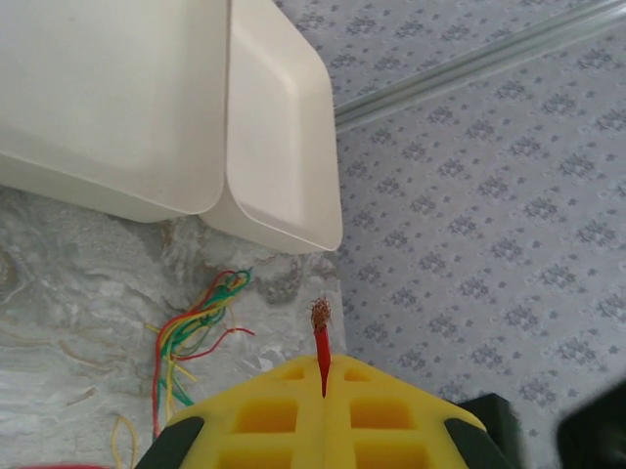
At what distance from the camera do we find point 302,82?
2.298 feet

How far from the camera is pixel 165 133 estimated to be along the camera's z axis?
0.435 m

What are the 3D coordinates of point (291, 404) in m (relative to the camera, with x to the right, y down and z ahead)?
(-0.005, 0.031, 0.070)

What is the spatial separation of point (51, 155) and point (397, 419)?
0.367m

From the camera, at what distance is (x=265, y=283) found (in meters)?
0.542

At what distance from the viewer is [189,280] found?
428 millimetres

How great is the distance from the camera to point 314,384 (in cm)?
7.5

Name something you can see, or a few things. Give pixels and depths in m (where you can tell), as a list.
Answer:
- marbled table (67, 292): 0.318 m
- white trays (280, 147): 0.643 m
- red cable (321, 344)

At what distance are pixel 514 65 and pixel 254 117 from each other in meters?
0.496

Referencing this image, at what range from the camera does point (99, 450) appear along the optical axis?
313 millimetres

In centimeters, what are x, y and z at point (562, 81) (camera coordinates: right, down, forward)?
(42.6, -26.7, 66.0)

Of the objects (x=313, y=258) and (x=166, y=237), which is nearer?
(x=166, y=237)

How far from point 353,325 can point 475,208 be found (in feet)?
1.072

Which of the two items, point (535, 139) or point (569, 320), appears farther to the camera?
point (535, 139)

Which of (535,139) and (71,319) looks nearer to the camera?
(71,319)

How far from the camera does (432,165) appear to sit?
2.481ft

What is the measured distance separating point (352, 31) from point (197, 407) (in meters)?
0.702

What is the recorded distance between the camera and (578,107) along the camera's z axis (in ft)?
2.098
